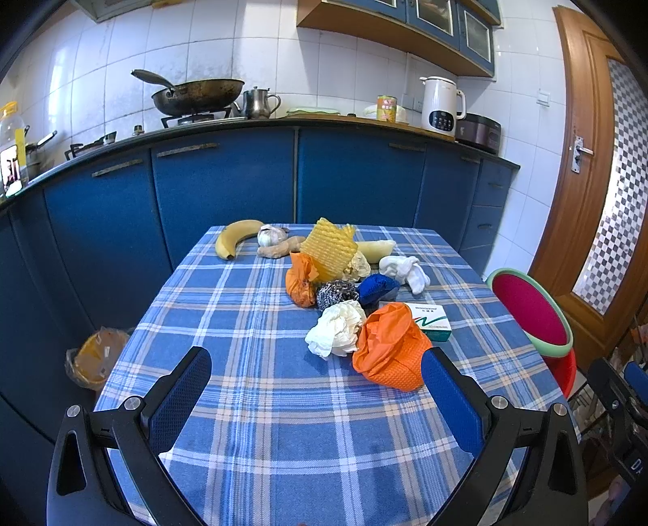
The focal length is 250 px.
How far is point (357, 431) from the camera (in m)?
0.184
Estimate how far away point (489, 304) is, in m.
0.336
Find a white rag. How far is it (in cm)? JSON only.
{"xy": [405, 269], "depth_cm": 35.4}
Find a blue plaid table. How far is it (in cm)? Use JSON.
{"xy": [258, 405], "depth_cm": 20.3}
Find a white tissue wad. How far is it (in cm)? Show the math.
Location: (336, 327)
Edge pixels: (320, 317), (355, 342)
Size in the image = sqrt((355 - 320)^2 + (342 - 317)^2) = 43 px
Actual size: about 4.1 cm
Distance from the camera = focal length * actual size / size in the image = 250 * 4.1 / 43 = 23.8 cm
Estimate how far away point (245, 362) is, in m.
0.244
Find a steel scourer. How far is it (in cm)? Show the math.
Location: (336, 293)
Edge pixels: (315, 299), (356, 287)
Size in the image = sqrt((356 - 315)^2 + (299 - 287)^2) = 43 px
Actual size: about 5.2 cm
Distance from the camera = focal length * actual size / size in the image = 250 * 5.2 / 43 = 30.2 cm
